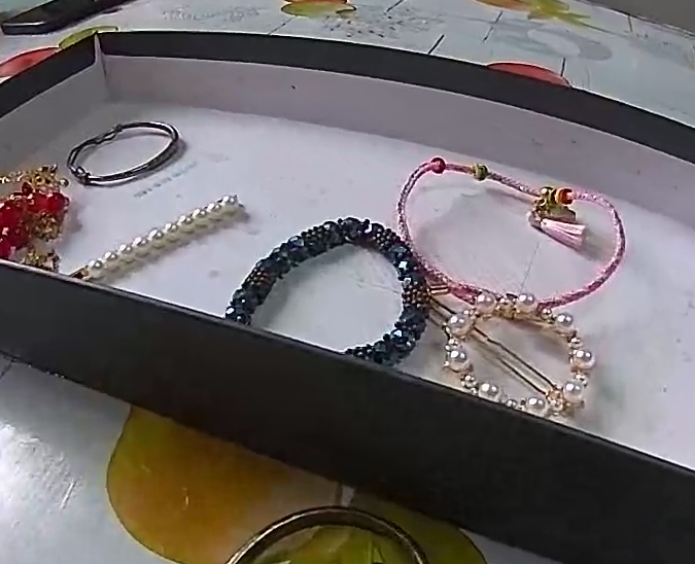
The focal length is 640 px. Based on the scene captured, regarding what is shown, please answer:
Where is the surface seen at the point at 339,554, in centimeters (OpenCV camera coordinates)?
(-0.1, 5.6, 12.3)

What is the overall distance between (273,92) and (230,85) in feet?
0.07

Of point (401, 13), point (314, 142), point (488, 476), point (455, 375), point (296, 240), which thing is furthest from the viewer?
point (401, 13)

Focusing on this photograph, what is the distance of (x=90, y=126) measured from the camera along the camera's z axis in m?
0.28

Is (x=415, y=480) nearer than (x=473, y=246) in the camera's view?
Yes

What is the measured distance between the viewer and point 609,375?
164 mm

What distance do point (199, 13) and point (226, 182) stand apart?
28.4 cm

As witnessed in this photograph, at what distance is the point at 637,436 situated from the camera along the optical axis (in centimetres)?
14.7

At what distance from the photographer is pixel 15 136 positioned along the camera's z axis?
0.26 m

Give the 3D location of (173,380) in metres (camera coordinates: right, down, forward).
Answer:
(-0.039, 0.021, 0.136)

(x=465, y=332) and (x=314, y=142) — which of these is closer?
(x=465, y=332)

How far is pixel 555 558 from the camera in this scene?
0.12m

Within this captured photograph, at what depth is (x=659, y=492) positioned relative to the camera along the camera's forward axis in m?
0.10

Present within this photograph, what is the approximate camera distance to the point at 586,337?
17.5 cm

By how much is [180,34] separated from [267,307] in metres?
0.17

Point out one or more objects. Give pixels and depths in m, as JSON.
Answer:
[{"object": "box", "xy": [424, 461], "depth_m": 0.118}]

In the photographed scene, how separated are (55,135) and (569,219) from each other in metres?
0.23

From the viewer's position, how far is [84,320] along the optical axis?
0.14 m
